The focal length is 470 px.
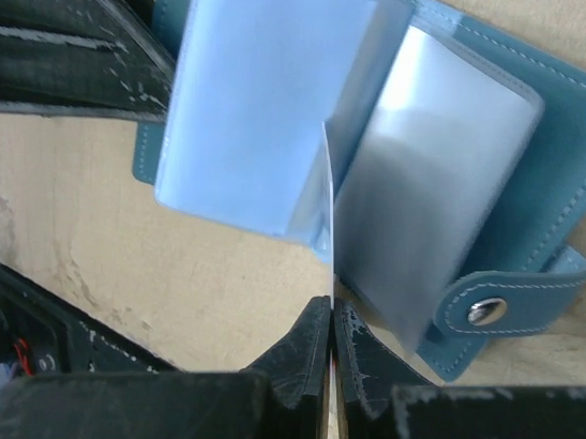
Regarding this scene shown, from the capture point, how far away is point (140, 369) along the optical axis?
31.9cm

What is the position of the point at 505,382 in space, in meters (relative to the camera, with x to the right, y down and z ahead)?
(0.073, 0.057, 0.153)

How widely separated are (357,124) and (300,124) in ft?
0.06

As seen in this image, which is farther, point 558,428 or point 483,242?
point 483,242

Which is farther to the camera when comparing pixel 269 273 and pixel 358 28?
pixel 269 273

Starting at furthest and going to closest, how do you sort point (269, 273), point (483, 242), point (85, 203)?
point (85, 203) > point (269, 273) > point (483, 242)

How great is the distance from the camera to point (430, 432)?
3.0cm

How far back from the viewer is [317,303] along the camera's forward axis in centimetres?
13.3

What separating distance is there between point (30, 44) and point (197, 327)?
167 mm

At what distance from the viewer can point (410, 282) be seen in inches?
5.43

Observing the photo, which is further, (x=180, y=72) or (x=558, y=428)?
(x=180, y=72)

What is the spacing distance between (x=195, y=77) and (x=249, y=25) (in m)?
0.02

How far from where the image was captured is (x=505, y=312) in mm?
110

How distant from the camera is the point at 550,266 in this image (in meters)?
0.12

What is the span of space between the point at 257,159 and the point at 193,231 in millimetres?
107

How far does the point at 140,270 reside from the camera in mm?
295

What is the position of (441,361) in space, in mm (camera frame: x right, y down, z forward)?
(47, 45, 141)

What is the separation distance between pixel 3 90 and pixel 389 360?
0.473 ft

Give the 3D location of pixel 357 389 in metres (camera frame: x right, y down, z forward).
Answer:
(0.010, 0.027, 0.073)

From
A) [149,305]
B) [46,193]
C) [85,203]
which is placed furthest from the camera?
[46,193]

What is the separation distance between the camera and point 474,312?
0.11 metres

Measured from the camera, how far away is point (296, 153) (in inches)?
6.05

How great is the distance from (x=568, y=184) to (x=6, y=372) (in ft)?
1.79
